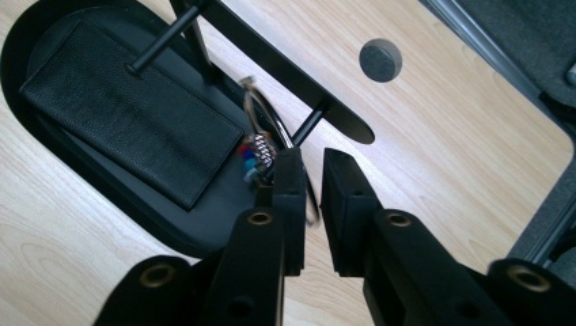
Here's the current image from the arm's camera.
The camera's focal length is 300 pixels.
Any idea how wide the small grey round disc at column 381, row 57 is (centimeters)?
Just about 5 cm.
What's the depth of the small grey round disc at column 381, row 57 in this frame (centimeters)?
Estimated at 33 cm.
